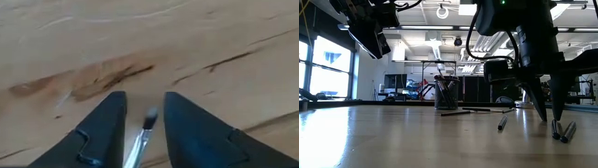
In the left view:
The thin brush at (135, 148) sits 0.018 metres from the gripper's fingertips.
